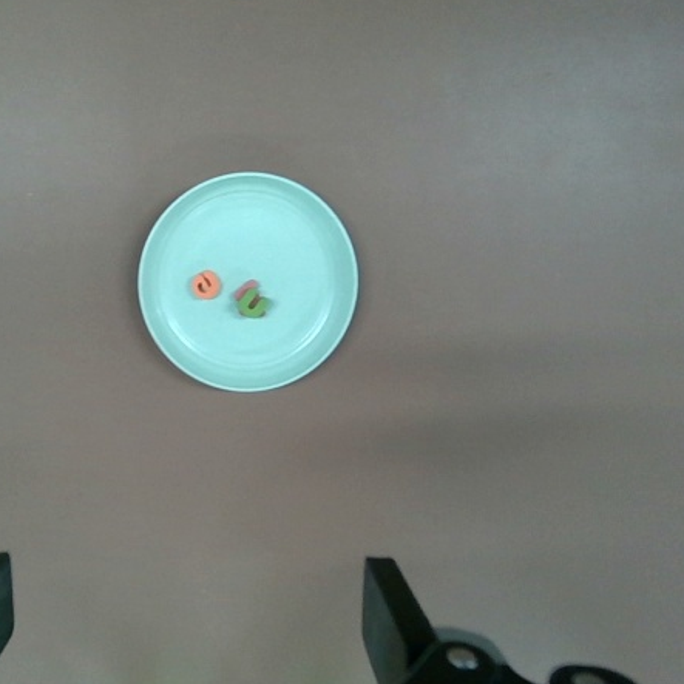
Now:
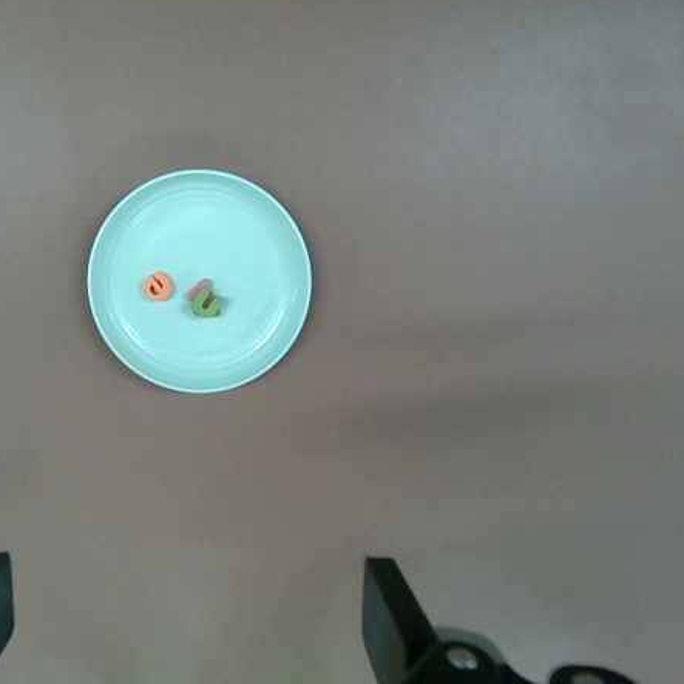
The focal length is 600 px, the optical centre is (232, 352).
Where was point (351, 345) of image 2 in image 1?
[390, 352]
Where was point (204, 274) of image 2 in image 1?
[252, 275]
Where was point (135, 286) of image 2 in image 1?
[183, 283]
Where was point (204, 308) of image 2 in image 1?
[250, 308]
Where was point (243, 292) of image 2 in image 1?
[289, 295]
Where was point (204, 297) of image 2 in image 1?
[251, 297]
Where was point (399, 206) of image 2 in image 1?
[446, 218]
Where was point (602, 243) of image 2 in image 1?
[643, 265]
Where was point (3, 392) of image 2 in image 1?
[46, 381]
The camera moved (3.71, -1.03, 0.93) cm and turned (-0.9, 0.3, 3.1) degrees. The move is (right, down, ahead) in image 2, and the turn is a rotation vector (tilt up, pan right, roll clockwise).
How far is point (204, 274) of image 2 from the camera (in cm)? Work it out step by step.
Match in image 1: (252, 275)
Lens distortion: small
With the camera's turn undone = (252, 275) rotated by (0.9, -0.3, -3.1) degrees = (244, 265)
Parallax in x = 244 - 204 = 40 px
Pixels from centre = 244 - 232 = 12 px
Depth = (focal length * move right - pixels from centre * move ahead) / parallax = (600 * 3.71 - 12 * 0.93) / 40 = (2226 - 11.16) / 40 = 2214.84 / 40 = 55.4 cm
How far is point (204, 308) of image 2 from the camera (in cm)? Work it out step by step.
Match in image 1: (250, 308)
Lens distortion: small
With the camera's turn undone = (250, 308) rotated by (0.9, -0.3, -3.1) degrees = (244, 298)
Parallax in x = 244 - 204 = 40 px
Pixels from centre = 244 - 232 = 12 px
Depth = (focal length * move right - pixels from centre * move ahead) / parallax = (600 * 3.71 - 12 * 0.93) / 40 = (2226 - 11.16) / 40 = 2214.84 / 40 = 55.4 cm
